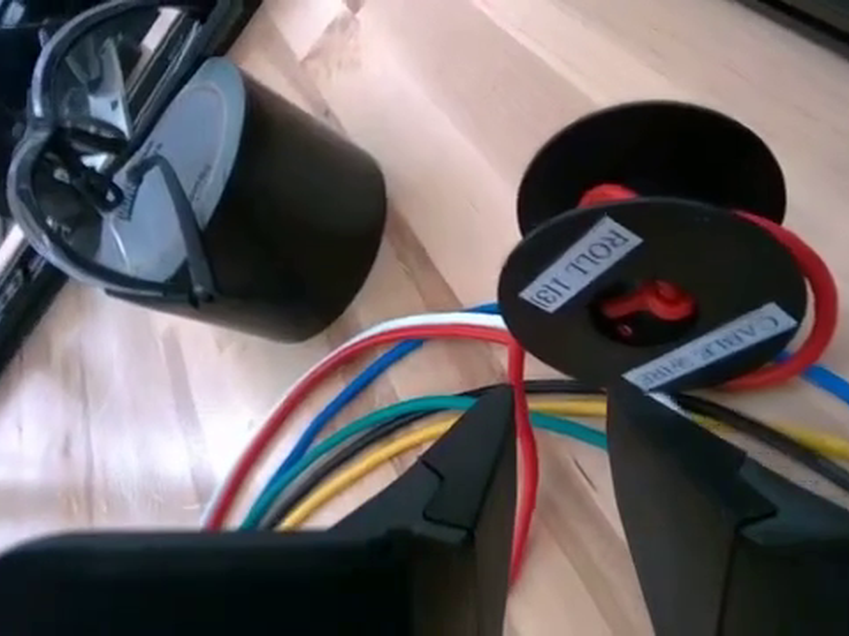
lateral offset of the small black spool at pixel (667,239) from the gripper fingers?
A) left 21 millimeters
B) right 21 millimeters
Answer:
B) right 21 millimeters
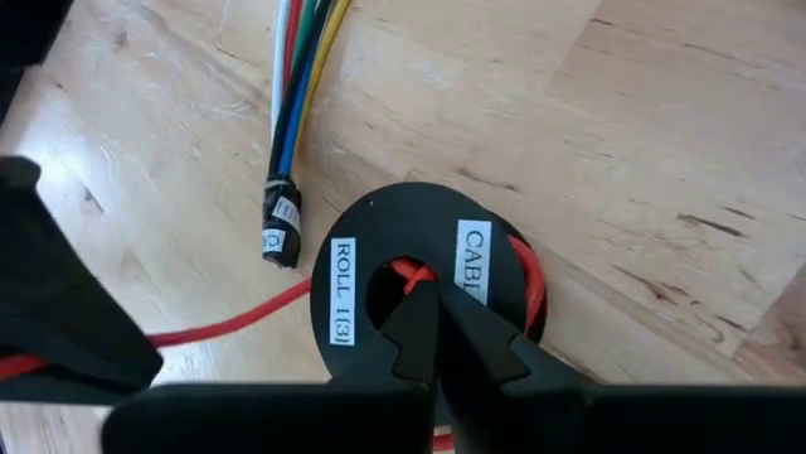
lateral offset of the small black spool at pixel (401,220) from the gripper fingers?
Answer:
Left 11 millimeters.
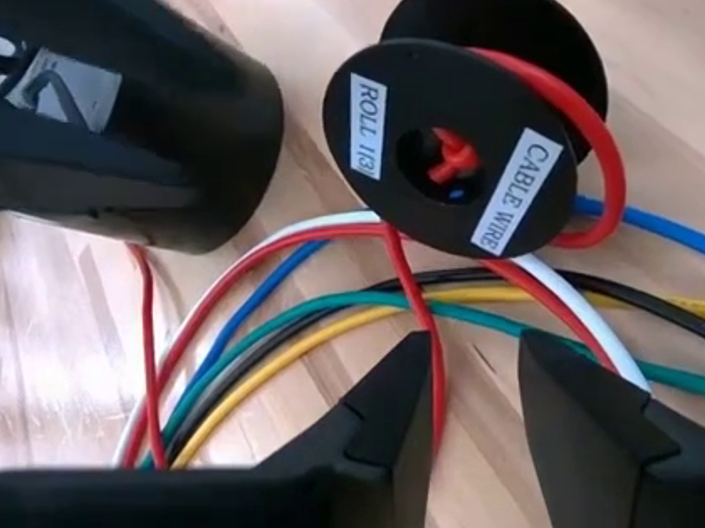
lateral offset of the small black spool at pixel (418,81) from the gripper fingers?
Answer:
Left 11 millimeters.
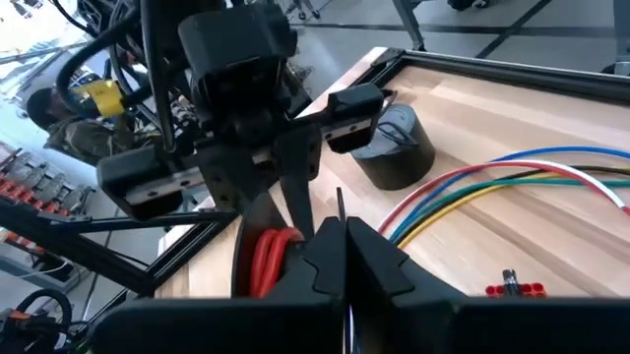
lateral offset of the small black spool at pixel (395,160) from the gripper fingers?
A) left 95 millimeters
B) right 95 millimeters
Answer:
B) right 95 millimeters
